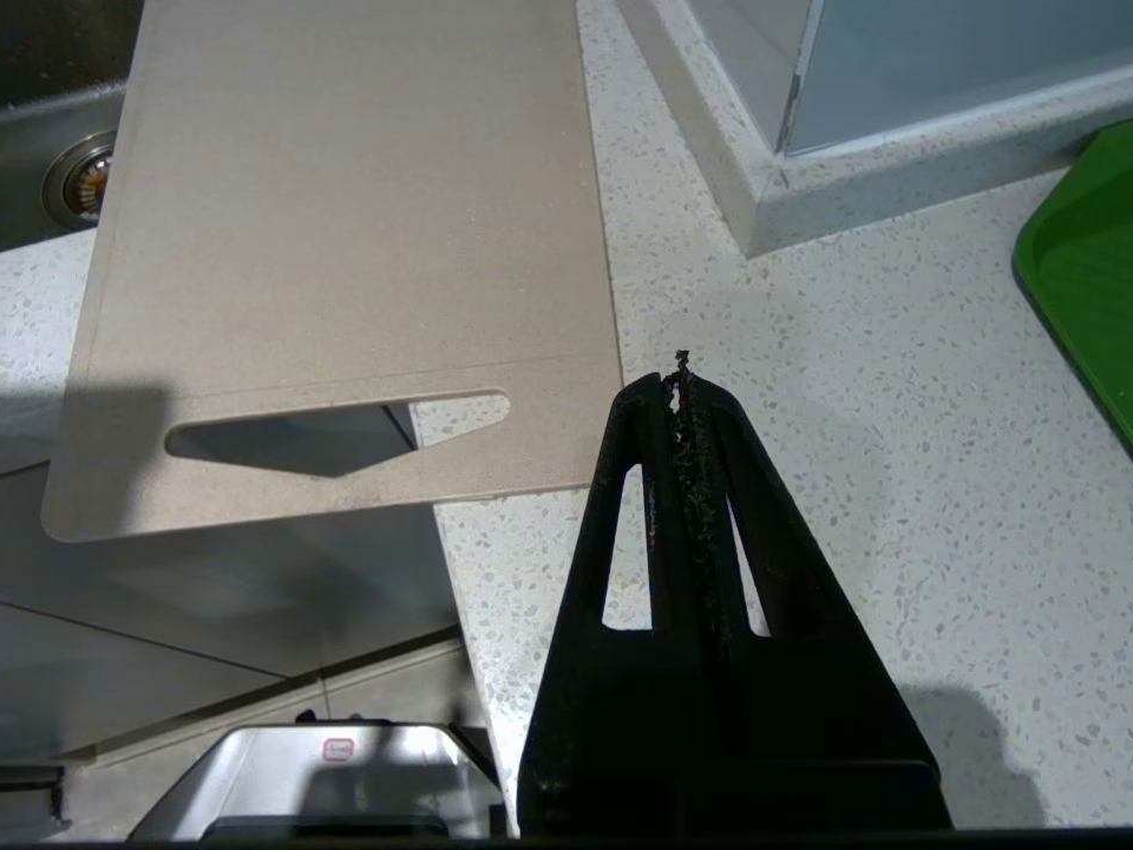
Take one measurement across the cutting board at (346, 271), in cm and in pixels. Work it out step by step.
Physical size: about 26.0 cm
Opposite edges: (90, 271), (608, 271)
Apparent size = 608 - 90 = 518 px
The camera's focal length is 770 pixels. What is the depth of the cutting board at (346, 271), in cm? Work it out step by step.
Depth = focal length * physical size / apparent size = 770 * 26.0 / 518 = 38.6 cm
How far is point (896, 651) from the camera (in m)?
0.301
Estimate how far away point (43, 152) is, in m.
0.668
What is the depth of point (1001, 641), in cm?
30.2
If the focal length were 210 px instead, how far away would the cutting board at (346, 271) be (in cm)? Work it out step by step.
Depth = focal length * physical size / apparent size = 210 * 26.0 / 518 = 10.5 cm
